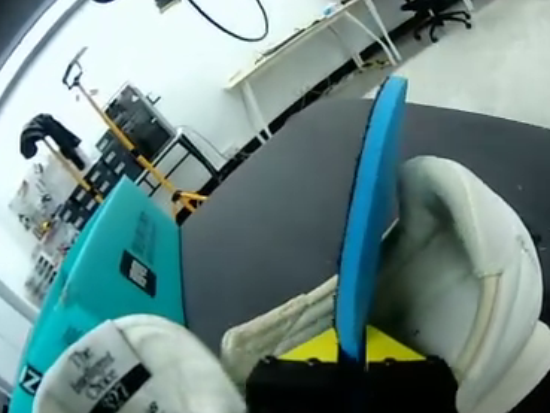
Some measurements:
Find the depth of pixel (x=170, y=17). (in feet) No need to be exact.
8 feet
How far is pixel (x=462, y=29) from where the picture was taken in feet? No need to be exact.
7 feet
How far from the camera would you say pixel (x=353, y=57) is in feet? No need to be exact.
10 feet
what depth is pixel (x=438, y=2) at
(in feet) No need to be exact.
7 feet
